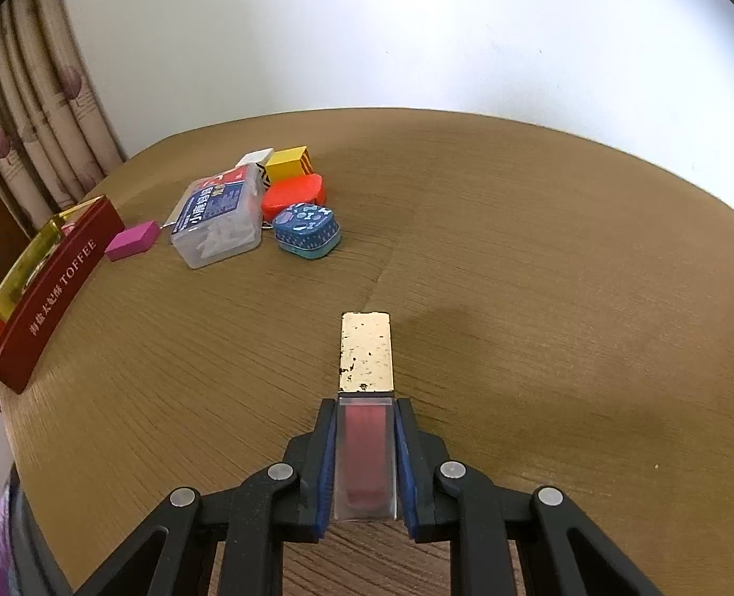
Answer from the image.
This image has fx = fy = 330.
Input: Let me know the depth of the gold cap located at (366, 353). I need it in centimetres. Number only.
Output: 11.9
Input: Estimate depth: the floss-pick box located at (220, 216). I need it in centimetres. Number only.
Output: 19.1
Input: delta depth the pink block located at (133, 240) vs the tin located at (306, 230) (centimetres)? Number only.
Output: 5.7
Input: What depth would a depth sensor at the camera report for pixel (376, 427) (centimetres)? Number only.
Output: 9.8
